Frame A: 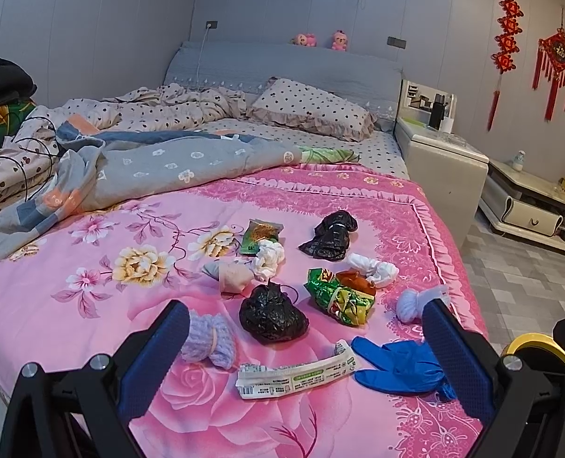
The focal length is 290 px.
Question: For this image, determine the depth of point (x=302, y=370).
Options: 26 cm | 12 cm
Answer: 26 cm

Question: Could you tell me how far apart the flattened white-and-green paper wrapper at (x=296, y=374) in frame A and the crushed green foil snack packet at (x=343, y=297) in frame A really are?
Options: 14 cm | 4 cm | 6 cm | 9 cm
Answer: 14 cm

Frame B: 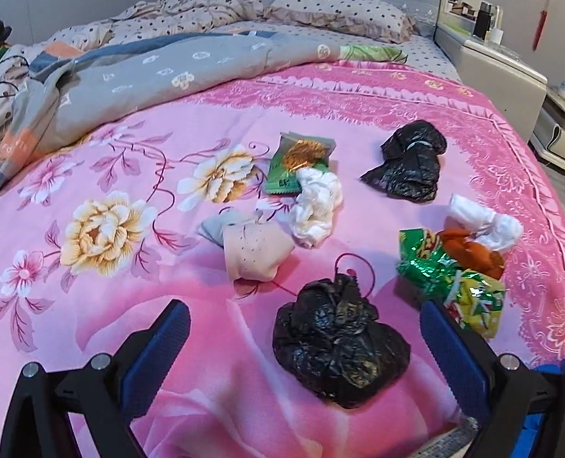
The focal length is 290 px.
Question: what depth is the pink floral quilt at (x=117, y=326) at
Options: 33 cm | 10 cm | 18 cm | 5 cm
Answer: 18 cm

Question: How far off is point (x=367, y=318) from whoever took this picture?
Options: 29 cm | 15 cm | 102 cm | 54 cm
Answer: 15 cm

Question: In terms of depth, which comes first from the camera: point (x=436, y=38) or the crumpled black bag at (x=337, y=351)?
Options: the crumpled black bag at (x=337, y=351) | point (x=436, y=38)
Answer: the crumpled black bag at (x=337, y=351)

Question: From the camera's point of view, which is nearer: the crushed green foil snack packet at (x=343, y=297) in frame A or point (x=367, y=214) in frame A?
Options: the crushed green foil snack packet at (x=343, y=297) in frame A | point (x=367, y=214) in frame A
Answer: the crushed green foil snack packet at (x=343, y=297) in frame A

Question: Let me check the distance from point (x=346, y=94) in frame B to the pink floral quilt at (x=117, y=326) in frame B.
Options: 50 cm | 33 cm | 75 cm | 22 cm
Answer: 50 cm

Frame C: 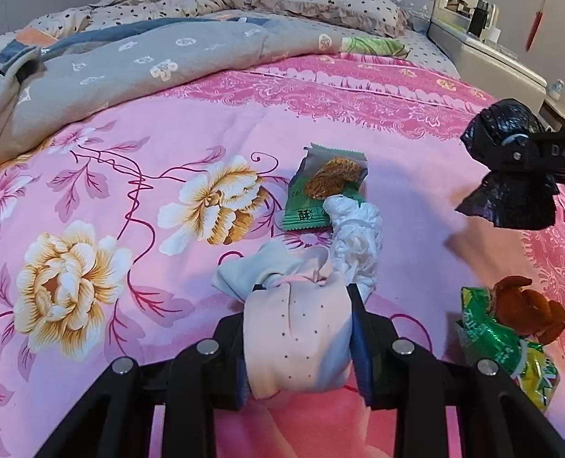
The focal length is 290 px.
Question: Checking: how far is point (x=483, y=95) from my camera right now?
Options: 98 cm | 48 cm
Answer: 48 cm

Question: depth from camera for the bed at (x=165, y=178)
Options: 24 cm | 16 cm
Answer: 24 cm

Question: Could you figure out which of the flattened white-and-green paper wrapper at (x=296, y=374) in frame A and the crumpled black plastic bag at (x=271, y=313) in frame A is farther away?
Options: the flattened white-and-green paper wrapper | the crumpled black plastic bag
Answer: the crumpled black plastic bag

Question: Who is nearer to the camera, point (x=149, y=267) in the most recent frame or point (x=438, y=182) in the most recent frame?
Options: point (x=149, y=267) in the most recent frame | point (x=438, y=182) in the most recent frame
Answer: point (x=149, y=267) in the most recent frame

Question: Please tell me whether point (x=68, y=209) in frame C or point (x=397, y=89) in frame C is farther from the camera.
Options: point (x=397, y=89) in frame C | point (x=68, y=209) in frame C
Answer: point (x=397, y=89) in frame C

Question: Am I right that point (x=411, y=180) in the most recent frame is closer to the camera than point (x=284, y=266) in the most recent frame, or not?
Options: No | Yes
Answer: No

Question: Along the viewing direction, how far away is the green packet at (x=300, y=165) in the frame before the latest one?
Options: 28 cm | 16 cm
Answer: 28 cm

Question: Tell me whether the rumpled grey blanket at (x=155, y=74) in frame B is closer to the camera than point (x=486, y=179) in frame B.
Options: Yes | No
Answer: No

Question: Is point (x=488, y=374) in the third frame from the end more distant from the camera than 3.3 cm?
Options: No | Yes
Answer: Yes

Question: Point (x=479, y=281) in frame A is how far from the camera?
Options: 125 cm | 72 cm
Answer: 125 cm

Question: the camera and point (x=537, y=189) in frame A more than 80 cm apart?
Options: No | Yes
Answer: Yes

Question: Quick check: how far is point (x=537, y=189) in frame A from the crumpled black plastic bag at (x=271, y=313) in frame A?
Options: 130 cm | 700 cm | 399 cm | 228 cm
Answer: 228 cm

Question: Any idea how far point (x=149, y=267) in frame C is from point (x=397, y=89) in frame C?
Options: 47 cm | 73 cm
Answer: 47 cm

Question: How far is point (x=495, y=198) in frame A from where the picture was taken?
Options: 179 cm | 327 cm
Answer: 179 cm

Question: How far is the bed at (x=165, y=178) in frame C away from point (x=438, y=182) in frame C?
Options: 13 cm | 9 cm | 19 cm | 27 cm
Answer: 27 cm

